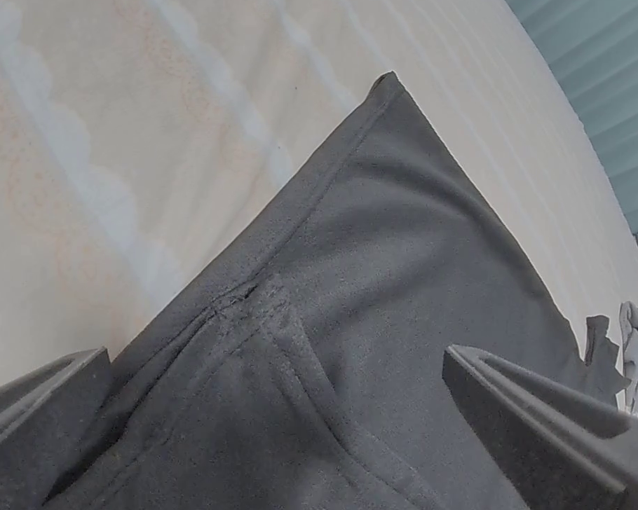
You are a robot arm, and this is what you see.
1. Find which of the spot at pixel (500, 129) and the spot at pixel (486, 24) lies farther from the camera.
spot at pixel (486, 24)
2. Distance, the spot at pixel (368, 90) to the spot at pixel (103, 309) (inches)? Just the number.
7.9
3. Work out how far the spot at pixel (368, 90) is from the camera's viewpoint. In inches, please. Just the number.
8.7
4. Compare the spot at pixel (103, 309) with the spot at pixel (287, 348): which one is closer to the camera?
spot at pixel (103, 309)
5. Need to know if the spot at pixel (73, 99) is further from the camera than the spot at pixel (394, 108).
No.
